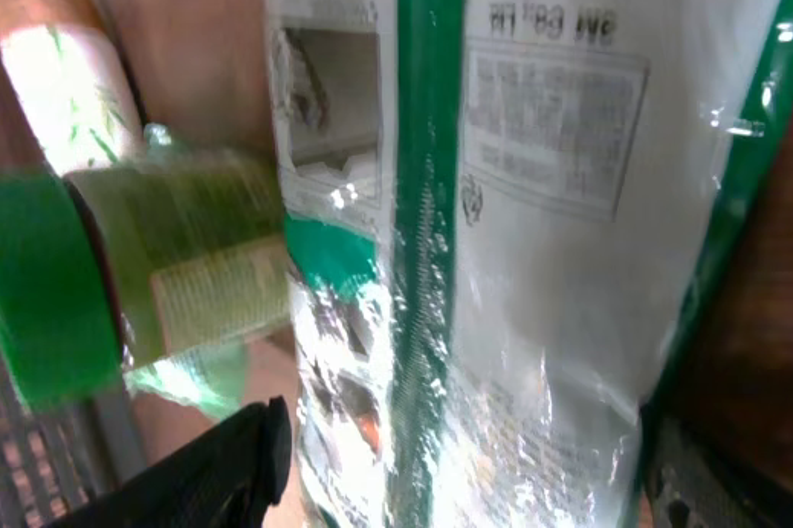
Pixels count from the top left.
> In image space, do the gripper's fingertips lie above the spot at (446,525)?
Yes.
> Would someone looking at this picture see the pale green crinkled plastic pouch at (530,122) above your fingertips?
Yes.
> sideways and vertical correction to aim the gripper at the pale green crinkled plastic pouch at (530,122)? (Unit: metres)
0.012 m right and 0.056 m up.
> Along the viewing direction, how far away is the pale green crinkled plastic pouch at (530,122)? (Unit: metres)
Depth: 0.084 m.
